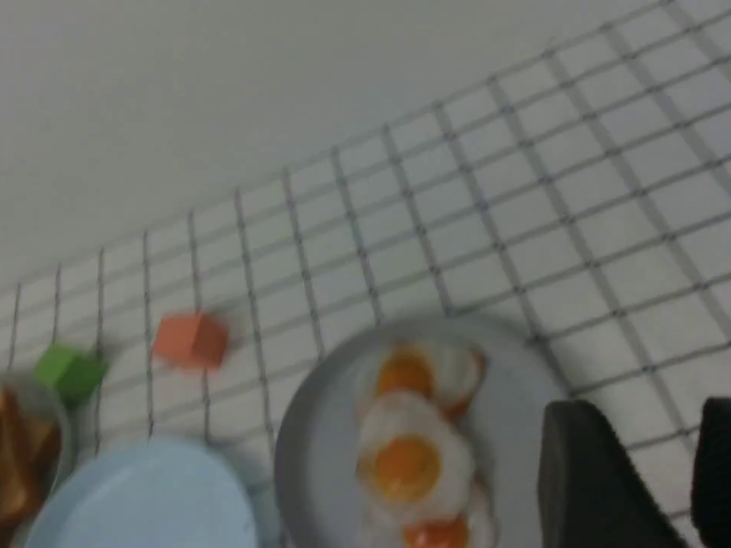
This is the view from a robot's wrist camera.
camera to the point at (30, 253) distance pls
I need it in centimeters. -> Around 65.7 cm.
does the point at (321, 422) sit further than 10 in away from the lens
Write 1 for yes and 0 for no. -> 1
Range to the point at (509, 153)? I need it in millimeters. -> Close to 482 mm.
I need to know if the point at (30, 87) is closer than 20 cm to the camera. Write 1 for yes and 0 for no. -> 0
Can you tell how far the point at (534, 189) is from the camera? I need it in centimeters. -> Estimated at 45.9 cm.
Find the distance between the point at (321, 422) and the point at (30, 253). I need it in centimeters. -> That's roughly 38.1 cm.
